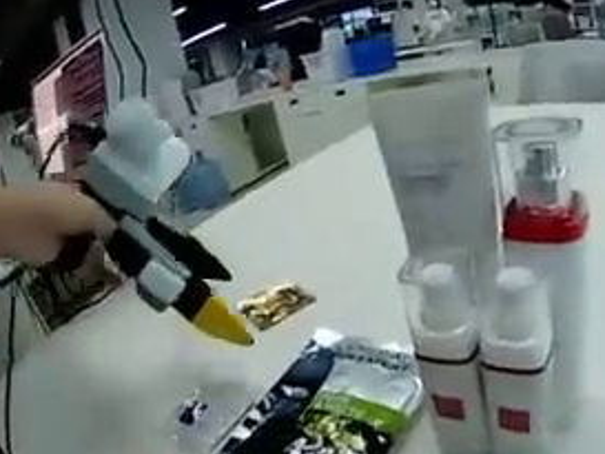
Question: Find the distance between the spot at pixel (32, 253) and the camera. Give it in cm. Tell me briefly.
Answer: About 31.6 cm from the camera.

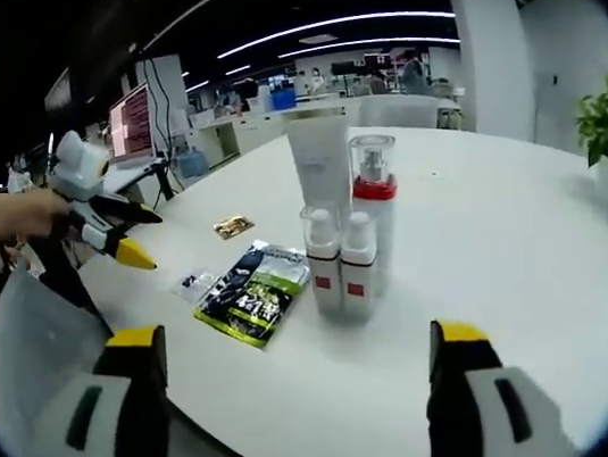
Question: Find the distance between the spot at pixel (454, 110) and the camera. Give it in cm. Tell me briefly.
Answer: About 182.4 cm from the camera.

